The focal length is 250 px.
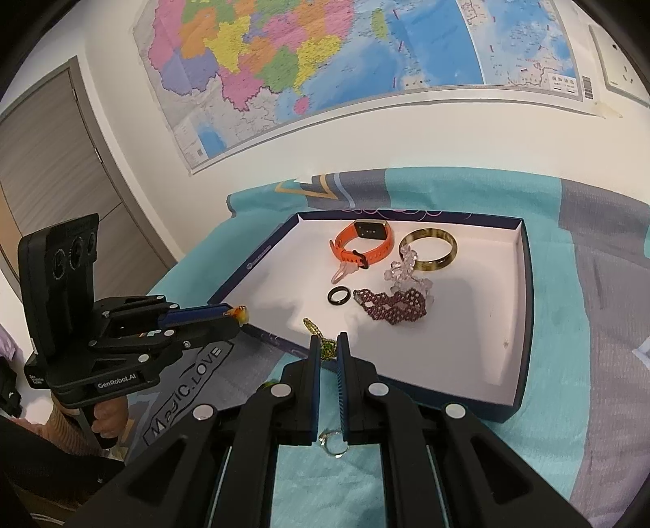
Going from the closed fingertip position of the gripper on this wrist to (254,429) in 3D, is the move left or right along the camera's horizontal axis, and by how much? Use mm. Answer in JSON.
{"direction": "left", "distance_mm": 22}

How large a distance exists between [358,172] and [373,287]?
221mm

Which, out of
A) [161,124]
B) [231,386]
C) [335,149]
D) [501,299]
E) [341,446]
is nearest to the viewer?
[341,446]

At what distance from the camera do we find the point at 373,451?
0.130 meters

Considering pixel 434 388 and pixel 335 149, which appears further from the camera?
pixel 335 149

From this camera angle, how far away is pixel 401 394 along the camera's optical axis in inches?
2.98

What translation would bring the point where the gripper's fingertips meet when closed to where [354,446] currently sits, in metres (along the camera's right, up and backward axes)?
(0.017, -0.072, -0.007)

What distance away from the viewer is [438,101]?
9.01 inches

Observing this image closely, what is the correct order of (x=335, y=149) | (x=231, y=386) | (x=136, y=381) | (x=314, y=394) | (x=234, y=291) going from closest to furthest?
(x=314, y=394) < (x=136, y=381) < (x=231, y=386) < (x=234, y=291) < (x=335, y=149)

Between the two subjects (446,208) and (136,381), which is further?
(446,208)

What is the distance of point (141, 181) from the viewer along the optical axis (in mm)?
979

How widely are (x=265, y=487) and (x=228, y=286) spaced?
26.4 centimetres

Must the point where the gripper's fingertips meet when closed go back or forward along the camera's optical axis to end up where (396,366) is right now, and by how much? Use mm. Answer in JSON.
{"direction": "forward", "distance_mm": 40}

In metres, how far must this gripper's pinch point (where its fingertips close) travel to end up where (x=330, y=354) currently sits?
0.006

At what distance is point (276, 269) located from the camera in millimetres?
314

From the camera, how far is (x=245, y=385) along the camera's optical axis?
0.202 m

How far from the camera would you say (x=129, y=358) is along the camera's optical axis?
10.4cm

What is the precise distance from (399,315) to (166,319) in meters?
0.181

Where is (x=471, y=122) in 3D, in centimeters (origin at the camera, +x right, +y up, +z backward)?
(18.0, 19.7, -22.4)

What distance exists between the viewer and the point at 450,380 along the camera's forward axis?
0.476ft

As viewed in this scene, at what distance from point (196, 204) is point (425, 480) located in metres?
0.945

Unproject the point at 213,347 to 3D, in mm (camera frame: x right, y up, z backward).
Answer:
(-126, -74, -252)

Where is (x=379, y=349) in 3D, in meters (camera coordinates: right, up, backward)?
(0.041, -0.053, -0.185)

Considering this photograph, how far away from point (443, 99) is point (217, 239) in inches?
19.09

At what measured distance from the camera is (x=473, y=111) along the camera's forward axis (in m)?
0.212

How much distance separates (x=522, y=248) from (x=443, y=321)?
0.110 meters
